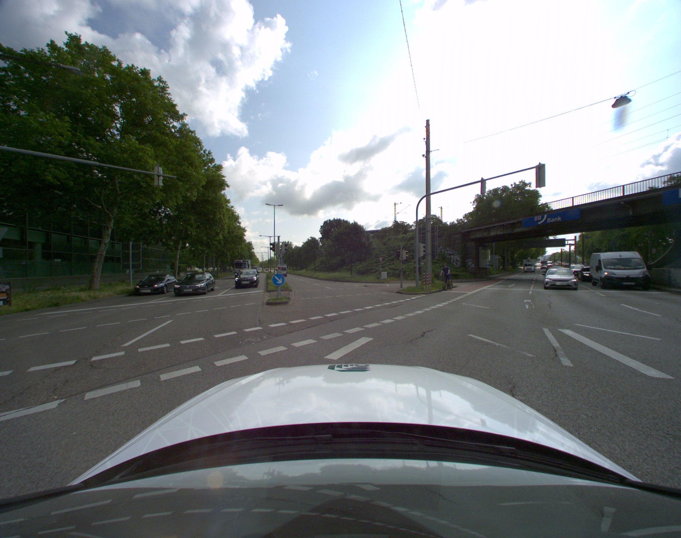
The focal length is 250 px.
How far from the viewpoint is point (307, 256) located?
66.9m

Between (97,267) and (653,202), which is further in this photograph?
(97,267)

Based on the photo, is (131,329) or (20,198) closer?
(131,329)

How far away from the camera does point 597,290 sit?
49.5ft

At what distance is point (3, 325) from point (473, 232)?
129ft

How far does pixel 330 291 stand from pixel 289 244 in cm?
433

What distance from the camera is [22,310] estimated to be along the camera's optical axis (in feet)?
33.3

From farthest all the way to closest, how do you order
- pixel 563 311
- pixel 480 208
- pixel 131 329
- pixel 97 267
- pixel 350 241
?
pixel 480 208, pixel 97 267, pixel 350 241, pixel 563 311, pixel 131 329

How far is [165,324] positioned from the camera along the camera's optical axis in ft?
25.8

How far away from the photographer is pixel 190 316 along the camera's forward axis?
30.0ft

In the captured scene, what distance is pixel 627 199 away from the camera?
61.8 feet

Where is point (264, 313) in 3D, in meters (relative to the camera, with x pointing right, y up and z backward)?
(-2.94, -1.63, -9.24)

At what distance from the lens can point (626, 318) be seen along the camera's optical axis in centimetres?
742

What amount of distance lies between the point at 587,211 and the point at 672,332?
22.2m

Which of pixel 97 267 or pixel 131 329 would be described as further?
pixel 97 267

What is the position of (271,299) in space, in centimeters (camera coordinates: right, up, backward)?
(-385, -166, -1328)

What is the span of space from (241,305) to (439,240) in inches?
1359

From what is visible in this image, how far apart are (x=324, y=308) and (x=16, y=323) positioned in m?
10.6

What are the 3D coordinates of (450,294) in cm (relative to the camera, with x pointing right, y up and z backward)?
(612, -153, -1480)

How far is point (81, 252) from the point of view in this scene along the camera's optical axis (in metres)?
42.2

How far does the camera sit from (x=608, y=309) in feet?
29.3

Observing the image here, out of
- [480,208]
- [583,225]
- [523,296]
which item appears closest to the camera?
[523,296]

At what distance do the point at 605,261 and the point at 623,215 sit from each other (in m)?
4.93
